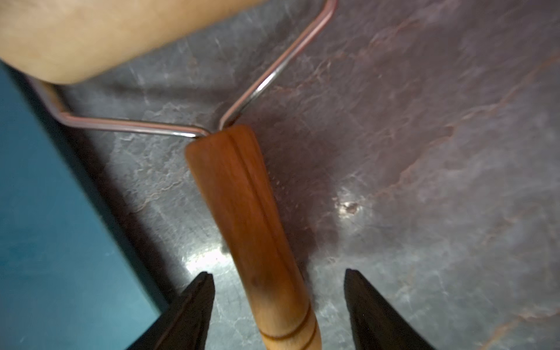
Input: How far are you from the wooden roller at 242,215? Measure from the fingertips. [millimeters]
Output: 44 millimeters from the fingertips.
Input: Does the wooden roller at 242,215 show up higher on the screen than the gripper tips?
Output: Yes.
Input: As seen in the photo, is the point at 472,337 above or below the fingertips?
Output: The point at 472,337 appears below the fingertips in the photo.
